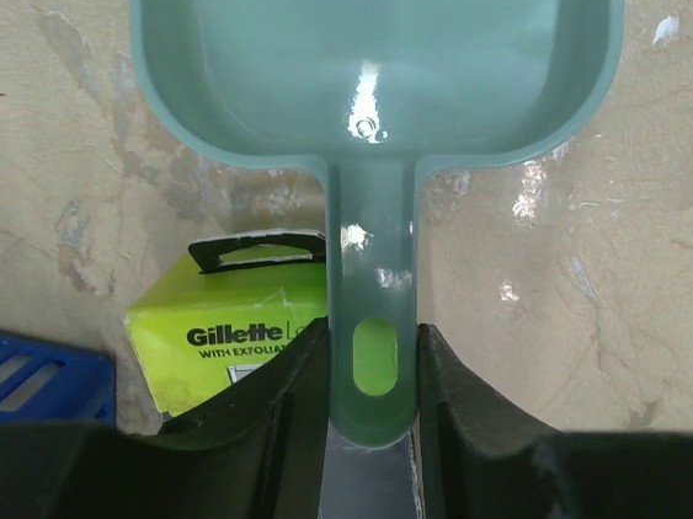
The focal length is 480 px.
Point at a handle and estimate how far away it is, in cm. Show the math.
Pixel: (371, 191)
Opposite edges: (370, 159), (374, 447)
Size in pixels = sqrt((374 - 370)^2 + (447 - 159)^2) = 288 px
Actual size ≈ 8.4 cm
Distance = focal length * actual size / size in pixels = 480 * 8.4 / 288 = 14.0 cm
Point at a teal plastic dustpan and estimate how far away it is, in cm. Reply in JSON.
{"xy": [367, 71], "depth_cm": 15.4}
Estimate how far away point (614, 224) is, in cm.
20.2
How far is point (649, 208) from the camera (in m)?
0.199
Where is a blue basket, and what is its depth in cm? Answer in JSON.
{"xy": [51, 381], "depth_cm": 20.6}
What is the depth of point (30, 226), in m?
0.211
